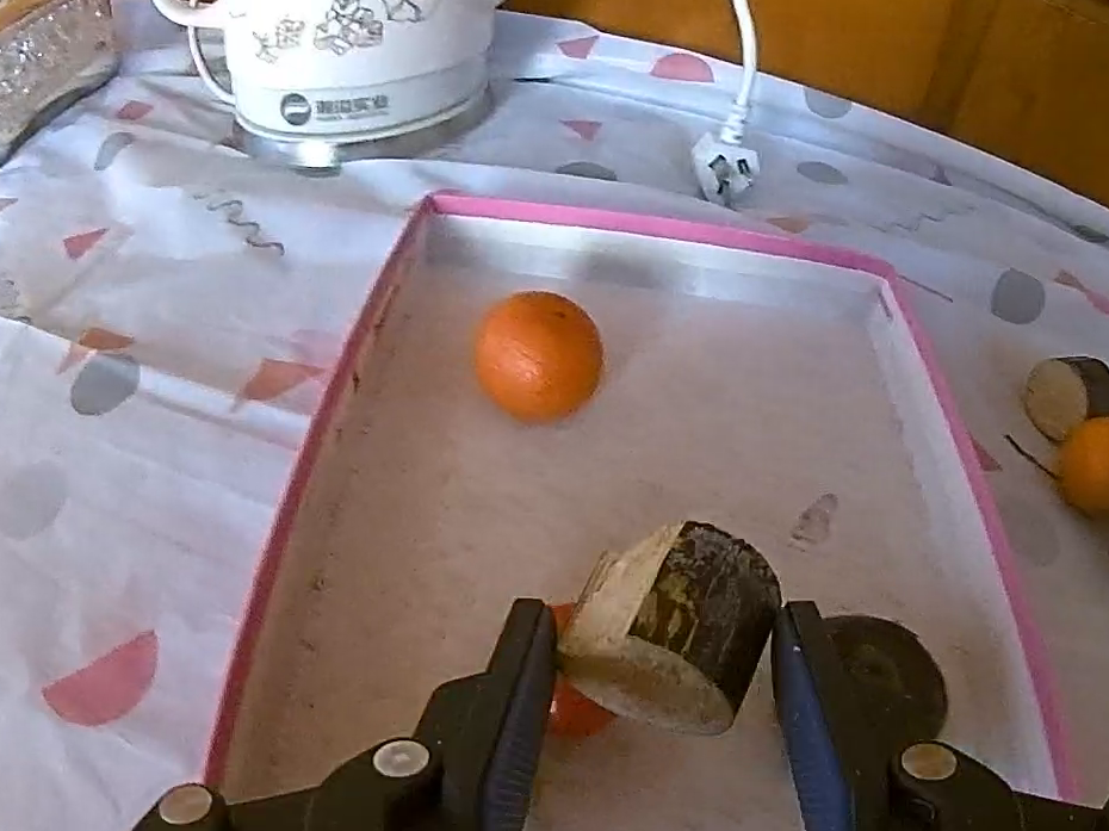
**Question:** If the camera turned toward the pink-rimmed tray at pixel (274, 550) and badly overshot, from which edge of the view would the pink-rimmed tray at pixel (274, 550) leave, right or left? Return JSON.
**Answer:** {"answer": "right"}

**Question:** If the robot was trying to centre the pink-rimmed tray at pixel (274, 550), did its aim overshoot to the right? Return JSON.
**Answer:** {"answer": "yes"}

